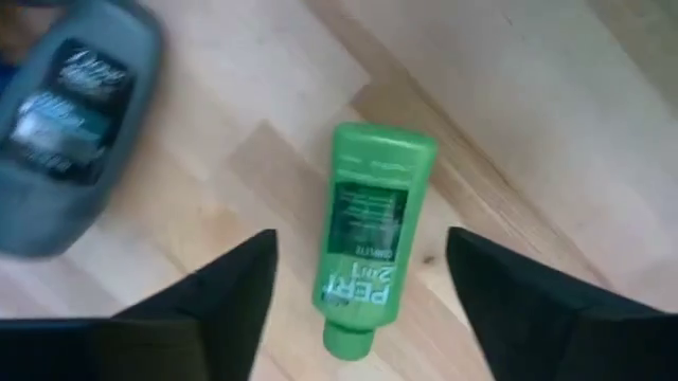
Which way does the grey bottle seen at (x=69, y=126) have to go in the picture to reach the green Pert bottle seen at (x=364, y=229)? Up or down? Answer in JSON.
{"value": "down"}
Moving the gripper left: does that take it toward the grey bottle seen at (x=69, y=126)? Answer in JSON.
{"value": true}
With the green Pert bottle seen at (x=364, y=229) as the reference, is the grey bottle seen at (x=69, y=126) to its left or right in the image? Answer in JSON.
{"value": "left"}
